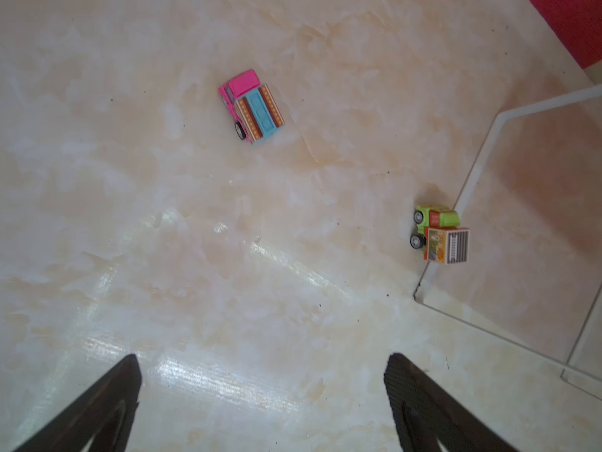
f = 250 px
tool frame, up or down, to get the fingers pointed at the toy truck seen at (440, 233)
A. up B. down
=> B
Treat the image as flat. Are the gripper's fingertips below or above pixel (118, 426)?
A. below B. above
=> B
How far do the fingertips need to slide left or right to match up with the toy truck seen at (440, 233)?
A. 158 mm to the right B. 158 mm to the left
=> A
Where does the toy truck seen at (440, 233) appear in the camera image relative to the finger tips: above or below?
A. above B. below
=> A
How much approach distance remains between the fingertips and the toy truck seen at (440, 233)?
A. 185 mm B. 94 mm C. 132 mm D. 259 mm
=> C
